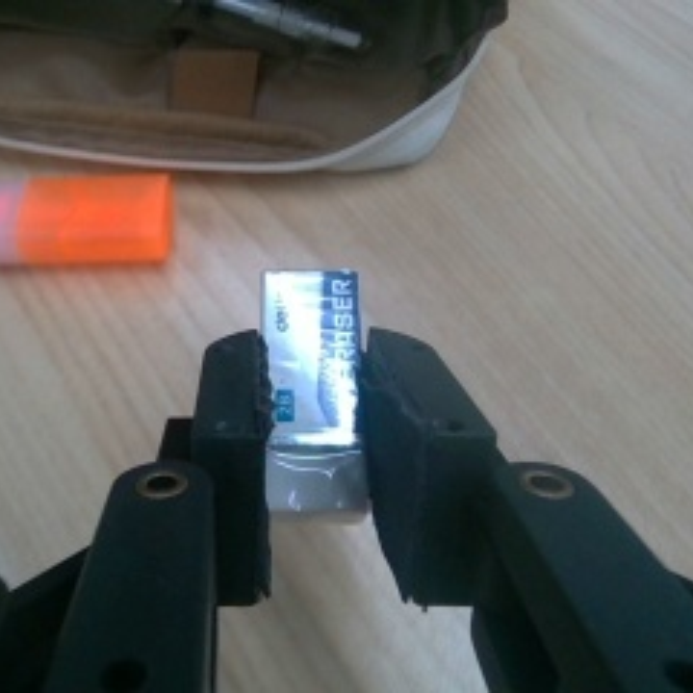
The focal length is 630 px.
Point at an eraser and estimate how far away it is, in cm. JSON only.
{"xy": [313, 391], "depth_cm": 9.3}
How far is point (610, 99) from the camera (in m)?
0.197
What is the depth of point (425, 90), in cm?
18.8
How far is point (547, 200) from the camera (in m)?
0.179
